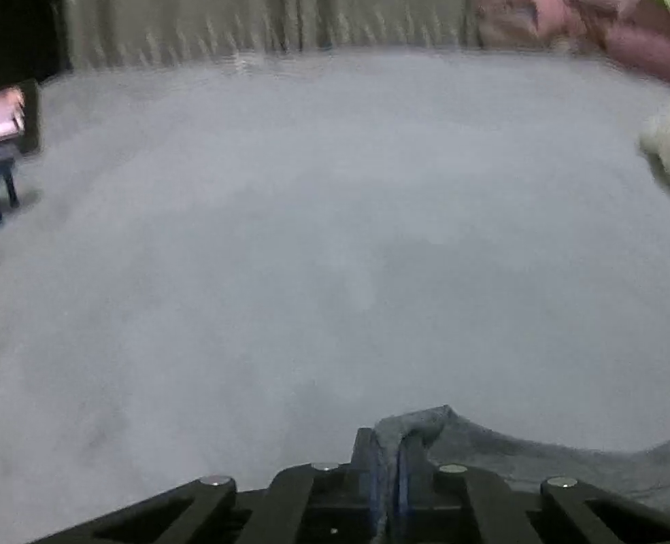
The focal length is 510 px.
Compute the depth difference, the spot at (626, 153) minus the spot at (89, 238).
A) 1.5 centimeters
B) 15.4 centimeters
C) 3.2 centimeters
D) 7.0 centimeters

B

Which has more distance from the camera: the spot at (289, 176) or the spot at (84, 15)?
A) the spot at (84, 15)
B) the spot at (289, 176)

A

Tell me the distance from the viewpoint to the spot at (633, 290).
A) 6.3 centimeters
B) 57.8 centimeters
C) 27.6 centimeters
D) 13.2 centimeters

C

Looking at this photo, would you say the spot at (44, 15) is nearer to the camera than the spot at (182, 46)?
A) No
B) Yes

B

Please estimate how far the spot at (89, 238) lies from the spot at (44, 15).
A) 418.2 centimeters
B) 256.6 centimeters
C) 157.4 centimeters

C

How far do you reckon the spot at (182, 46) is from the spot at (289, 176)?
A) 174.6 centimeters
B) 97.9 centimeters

A

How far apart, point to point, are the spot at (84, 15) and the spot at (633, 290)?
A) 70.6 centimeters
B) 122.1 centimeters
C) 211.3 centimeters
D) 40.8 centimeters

C

